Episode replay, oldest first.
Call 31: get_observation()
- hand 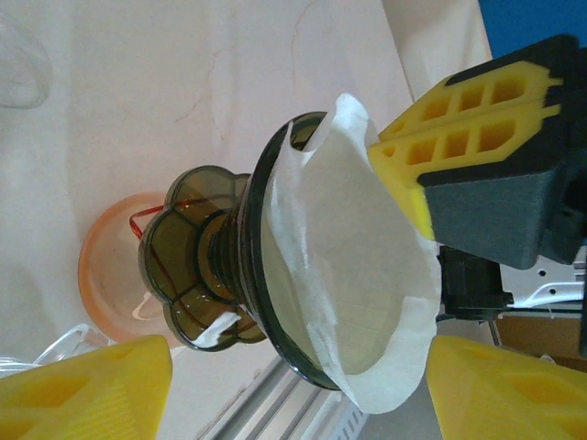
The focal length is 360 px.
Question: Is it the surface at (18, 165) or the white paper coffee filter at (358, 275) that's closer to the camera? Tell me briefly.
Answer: The white paper coffee filter at (358, 275), I think.

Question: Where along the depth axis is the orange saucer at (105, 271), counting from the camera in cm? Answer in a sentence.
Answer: I'd say 22.5 centimetres.

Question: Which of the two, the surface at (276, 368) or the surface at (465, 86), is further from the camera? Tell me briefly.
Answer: Looks like the surface at (276, 368).

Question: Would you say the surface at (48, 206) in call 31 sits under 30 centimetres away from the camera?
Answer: Yep.

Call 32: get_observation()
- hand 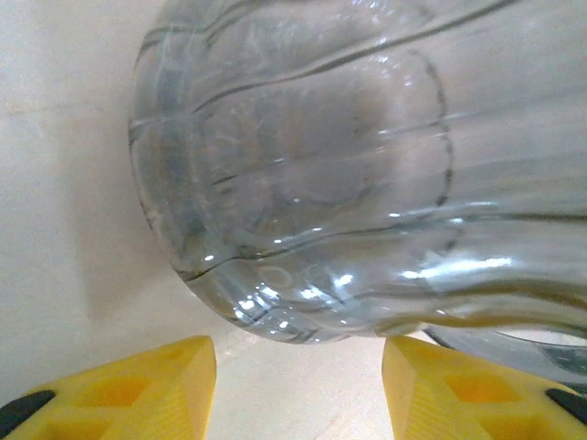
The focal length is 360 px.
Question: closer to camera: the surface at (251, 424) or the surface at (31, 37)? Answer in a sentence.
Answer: The surface at (31, 37) is nearer the lens.

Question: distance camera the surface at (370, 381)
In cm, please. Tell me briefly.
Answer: Estimated at 14.7 centimetres.

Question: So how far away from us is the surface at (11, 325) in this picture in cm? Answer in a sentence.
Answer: The surface at (11, 325) sits about 7.7 centimetres away.

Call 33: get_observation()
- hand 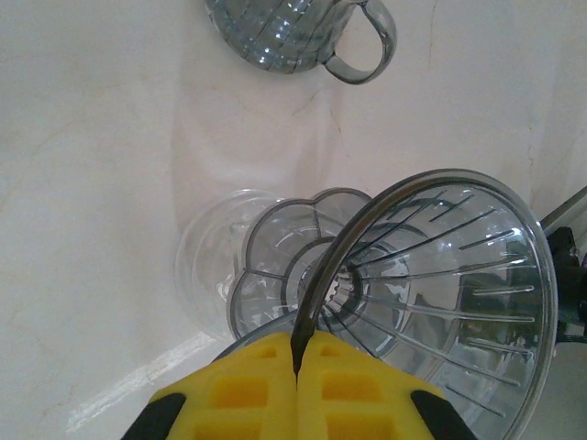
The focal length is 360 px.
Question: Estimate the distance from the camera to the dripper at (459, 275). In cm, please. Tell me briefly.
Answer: About 15.0 centimetres.

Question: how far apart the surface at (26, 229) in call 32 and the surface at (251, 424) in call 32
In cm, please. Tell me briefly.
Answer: 8.5 centimetres or so.

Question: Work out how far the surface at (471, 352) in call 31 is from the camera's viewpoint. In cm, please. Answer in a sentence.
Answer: The surface at (471, 352) in call 31 sits about 7.9 centimetres away.

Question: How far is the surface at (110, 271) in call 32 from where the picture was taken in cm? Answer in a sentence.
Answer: I'd say 8.9 centimetres.

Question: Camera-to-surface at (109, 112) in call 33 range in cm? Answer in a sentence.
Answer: The depth is 22.3 centimetres.

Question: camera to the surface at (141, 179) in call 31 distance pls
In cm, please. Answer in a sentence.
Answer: The surface at (141, 179) in call 31 sits about 25.4 centimetres away.

